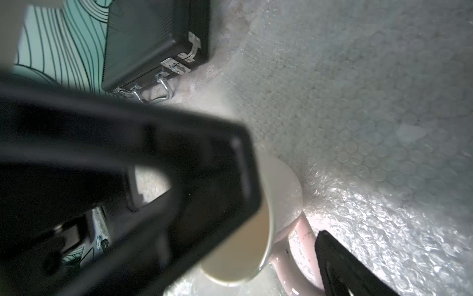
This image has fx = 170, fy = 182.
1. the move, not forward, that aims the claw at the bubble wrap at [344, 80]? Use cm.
Depth aside, aligning with the bubble wrap needs a move of 10.1cm to the right and 6.8cm up.
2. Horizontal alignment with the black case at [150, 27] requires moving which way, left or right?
In the photo, the black case at [150, 27] is found to the left of the gripper.
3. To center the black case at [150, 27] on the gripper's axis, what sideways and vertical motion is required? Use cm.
To center the black case at [150, 27] on the tool axis, the gripper moves 15.3cm to the left and 13.0cm up.
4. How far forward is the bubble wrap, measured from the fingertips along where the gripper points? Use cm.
The axial distance from the jaws to the bubble wrap is 11.4cm.
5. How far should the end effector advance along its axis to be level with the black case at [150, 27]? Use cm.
Ignoring sideways offset, the black case at [150, 27] is ahead of the fingertips along the gripper's axis by 26.5cm.
